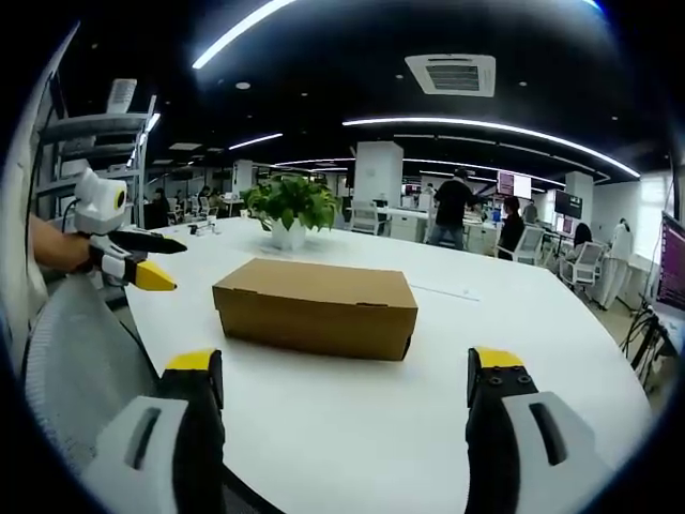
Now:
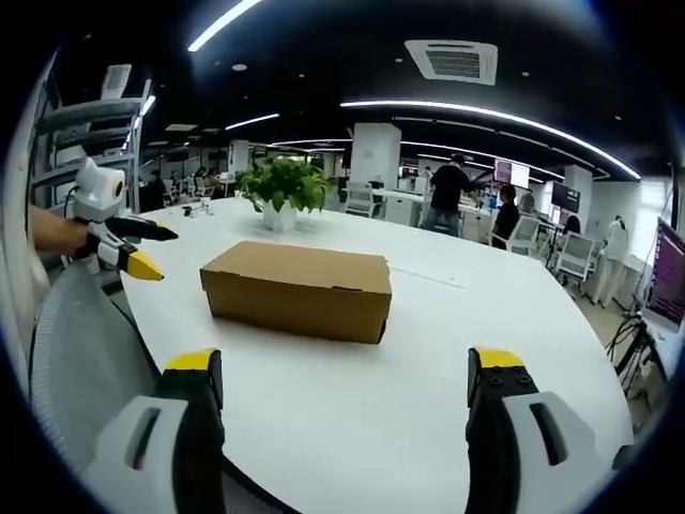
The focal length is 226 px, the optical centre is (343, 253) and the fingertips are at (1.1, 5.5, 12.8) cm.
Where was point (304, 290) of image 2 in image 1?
[325, 307]
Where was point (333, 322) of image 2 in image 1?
[355, 340]
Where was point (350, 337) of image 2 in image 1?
[373, 355]
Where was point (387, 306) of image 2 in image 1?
[413, 321]
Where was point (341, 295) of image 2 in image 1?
[365, 311]
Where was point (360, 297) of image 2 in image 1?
[384, 312]
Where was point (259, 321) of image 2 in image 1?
[275, 341]
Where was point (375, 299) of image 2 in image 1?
[400, 315]
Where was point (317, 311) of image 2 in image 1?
[339, 328]
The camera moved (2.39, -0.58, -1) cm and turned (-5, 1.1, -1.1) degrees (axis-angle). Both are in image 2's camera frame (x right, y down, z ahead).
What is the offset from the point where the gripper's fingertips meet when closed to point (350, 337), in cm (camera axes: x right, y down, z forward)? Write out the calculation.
In image 1: (373, 355)
Lens distortion: too large to triangulate
Depth by eye ≈ 32.6 cm
Right of the camera ≈ 1.1 cm
Down from the camera ≈ 12.8 cm
From the fingertips = (right, down, depth) − fingertips = (1.1, 12.8, 32.6) − (1.1, 5.5, 12.8) = (0.0, 7.3, 19.8) cm
Is that point where the fingertips would close? no
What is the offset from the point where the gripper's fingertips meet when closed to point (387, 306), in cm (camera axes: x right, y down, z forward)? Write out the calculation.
In image 1: (413, 321)
Lens distortion: too large to triangulate
Depth by eye ≈ 29.8 cm
Right of the camera ≈ 6.1 cm
Down from the camera ≈ 7.3 cm
From the fingertips = (right, down, depth) − fingertips = (6.1, 7.3, 29.8) − (1.1, 5.5, 12.8) = (5.0, 1.8, 17.0) cm
Is that point where the fingertips would close? no
